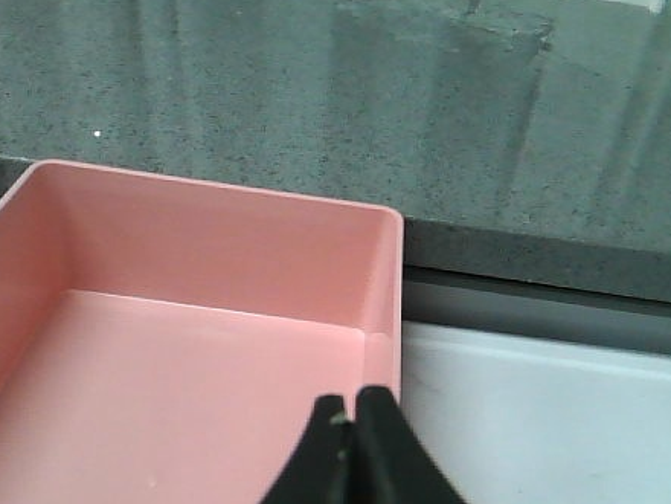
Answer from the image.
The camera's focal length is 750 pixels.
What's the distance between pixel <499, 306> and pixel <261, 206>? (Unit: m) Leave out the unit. 0.191
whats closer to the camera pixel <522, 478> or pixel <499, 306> pixel <522, 478>
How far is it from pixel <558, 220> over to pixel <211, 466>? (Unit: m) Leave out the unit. 0.281
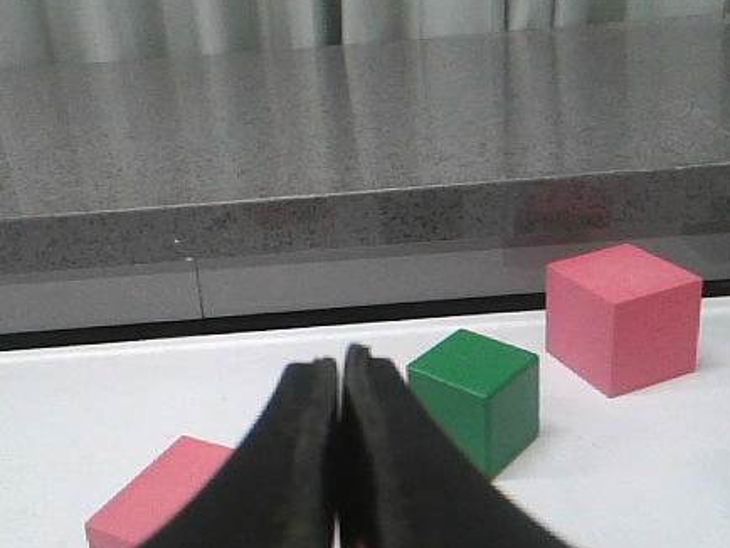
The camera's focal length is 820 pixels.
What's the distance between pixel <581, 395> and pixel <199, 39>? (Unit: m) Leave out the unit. 0.802
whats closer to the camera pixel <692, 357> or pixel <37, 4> pixel <692, 357>
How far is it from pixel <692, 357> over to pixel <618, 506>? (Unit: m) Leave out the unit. 0.129
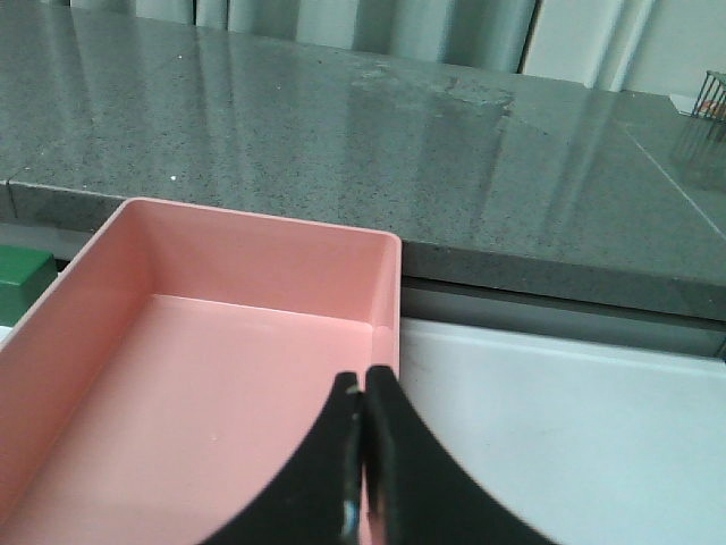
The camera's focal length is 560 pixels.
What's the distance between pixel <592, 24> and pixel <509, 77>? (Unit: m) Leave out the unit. 0.160
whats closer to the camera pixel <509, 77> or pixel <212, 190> pixel <212, 190>
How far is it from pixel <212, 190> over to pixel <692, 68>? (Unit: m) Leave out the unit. 0.925
